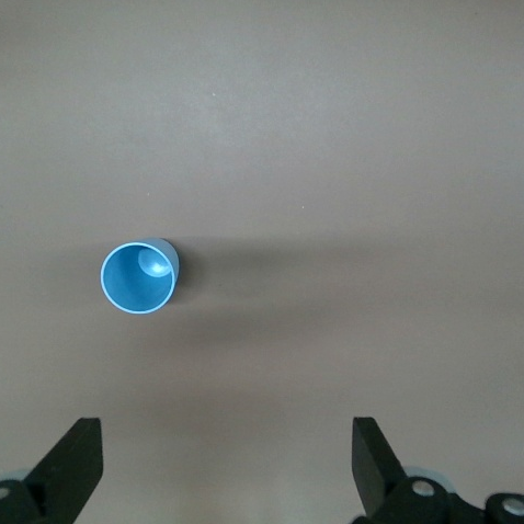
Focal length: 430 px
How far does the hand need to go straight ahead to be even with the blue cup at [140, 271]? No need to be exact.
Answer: About 38 centimetres.
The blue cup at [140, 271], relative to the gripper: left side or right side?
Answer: Left, I think.
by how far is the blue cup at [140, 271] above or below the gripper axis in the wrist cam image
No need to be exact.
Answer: Looks like 2 centimetres up.
